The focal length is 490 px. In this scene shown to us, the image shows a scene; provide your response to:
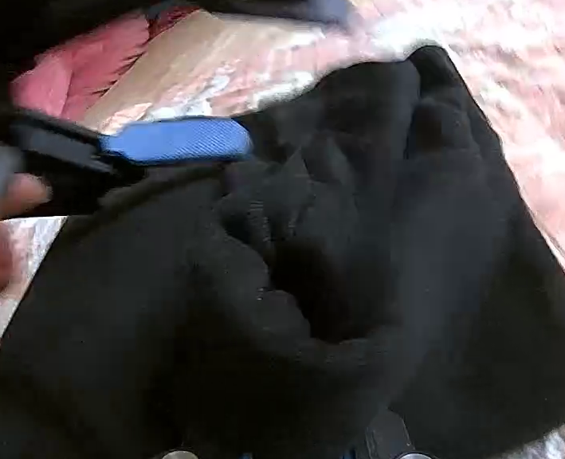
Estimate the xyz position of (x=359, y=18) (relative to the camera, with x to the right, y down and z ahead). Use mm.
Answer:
(83, -234, 502)

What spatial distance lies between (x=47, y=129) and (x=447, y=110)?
138 millimetres

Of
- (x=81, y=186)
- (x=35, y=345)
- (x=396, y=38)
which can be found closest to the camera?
(x=35, y=345)

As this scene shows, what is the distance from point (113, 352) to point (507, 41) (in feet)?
0.96

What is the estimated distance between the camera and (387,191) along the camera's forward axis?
0.13m

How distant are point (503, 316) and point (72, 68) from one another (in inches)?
49.28

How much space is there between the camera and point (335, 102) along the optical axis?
196 millimetres

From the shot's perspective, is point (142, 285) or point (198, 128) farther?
point (198, 128)

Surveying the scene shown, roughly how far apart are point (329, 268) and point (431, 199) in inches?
1.61

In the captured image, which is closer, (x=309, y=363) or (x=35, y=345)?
(x=309, y=363)

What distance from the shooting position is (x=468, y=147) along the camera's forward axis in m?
0.15

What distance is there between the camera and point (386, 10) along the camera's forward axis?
0.48 m

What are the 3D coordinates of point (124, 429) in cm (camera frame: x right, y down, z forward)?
(-4.2, 5.3, 11.7)

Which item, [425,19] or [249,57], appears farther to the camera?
[249,57]

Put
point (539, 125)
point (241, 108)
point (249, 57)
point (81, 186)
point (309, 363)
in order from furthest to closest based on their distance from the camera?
point (249, 57), point (241, 108), point (539, 125), point (81, 186), point (309, 363)

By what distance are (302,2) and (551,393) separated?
11.9 centimetres

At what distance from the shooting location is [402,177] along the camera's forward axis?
0.14 meters

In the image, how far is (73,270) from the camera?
163 millimetres

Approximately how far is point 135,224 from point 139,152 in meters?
0.03

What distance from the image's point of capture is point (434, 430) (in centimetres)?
10.3

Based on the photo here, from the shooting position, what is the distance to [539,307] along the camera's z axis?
0.346 ft

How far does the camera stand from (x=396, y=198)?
0.420 ft

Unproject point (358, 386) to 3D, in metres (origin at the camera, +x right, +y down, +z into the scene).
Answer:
(0.014, 0.029, 0.086)
